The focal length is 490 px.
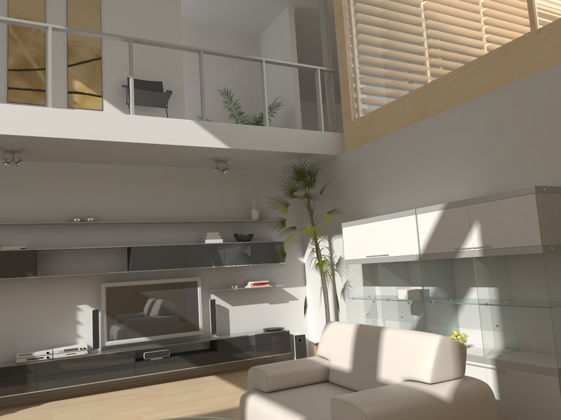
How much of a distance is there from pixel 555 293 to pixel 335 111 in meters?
3.95

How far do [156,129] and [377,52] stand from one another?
274 centimetres

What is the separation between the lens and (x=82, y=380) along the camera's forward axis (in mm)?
5322

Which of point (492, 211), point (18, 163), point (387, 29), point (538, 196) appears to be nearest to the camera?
point (538, 196)

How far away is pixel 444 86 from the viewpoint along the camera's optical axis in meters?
4.84

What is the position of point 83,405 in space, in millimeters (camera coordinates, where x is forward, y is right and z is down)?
(5036, -2042, 2030)

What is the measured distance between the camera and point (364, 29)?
5996 millimetres

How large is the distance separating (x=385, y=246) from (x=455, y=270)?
69 centimetres

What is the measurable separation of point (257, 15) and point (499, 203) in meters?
5.64

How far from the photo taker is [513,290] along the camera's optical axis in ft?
13.2

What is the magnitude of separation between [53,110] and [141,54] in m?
1.98

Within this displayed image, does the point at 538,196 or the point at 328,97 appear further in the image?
the point at 328,97

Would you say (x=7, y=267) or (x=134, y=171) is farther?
(x=134, y=171)

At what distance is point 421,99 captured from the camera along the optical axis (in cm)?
513

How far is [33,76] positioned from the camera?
19.0 feet

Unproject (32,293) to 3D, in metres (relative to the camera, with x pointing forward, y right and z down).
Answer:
(5.48, -2.80, 0.94)

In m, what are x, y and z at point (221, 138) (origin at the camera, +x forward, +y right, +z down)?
(5.59, -0.68, -0.83)

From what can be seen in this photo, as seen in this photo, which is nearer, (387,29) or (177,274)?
(387,29)

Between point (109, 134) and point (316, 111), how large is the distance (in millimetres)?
7853

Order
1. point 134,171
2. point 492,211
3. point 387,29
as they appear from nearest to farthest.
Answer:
point 492,211
point 387,29
point 134,171

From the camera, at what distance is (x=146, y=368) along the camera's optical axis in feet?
18.5

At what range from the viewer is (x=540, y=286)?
12.5ft

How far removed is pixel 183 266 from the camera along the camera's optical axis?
600 centimetres
